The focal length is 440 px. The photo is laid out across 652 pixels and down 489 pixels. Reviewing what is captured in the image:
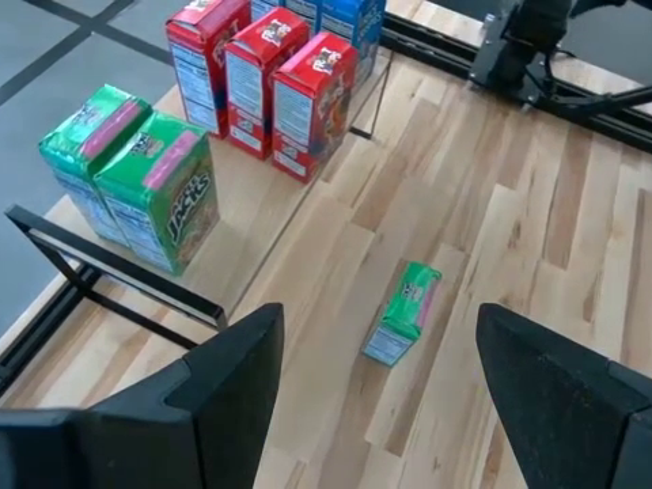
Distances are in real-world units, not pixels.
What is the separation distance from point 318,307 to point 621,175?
55.8cm

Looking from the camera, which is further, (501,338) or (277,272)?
(277,272)

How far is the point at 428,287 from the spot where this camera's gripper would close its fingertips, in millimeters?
333

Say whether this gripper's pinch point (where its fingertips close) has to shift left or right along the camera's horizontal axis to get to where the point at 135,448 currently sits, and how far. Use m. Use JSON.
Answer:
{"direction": "left", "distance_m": 0.035}

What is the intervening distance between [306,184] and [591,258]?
445mm

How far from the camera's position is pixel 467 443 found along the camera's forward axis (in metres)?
0.480

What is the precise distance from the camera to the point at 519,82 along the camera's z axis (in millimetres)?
741

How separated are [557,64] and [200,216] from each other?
2.556 ft

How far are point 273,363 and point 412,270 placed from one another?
360 millimetres

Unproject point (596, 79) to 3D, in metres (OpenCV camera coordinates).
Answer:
(0.518, -0.315, 0.811)

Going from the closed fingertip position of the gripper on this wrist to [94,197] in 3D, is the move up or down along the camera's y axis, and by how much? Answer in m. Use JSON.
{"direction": "up", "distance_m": 0.054}

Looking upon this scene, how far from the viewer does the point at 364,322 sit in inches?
21.26

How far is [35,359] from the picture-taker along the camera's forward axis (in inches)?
19.20

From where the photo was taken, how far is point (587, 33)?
2344mm

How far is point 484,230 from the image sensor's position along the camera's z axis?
0.624 m

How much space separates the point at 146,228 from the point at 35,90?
1881 mm

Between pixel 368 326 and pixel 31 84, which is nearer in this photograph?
pixel 368 326

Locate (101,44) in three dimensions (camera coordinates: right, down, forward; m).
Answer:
(-0.974, -0.871, 1.949)

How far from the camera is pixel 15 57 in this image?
1.859 metres

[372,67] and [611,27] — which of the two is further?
[611,27]

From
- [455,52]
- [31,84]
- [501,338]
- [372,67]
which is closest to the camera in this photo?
[501,338]

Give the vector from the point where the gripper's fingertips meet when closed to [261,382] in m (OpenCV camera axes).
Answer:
(-0.028, 0.007, -0.023)

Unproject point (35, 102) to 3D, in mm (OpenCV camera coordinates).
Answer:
(-1127, -553, 1755)

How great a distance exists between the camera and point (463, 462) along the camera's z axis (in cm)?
47.0

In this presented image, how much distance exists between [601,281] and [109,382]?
0.640 m

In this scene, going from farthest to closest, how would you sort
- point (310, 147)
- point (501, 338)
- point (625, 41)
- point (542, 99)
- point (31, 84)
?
point (625, 41)
point (31, 84)
point (542, 99)
point (310, 147)
point (501, 338)

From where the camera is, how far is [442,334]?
54.1cm
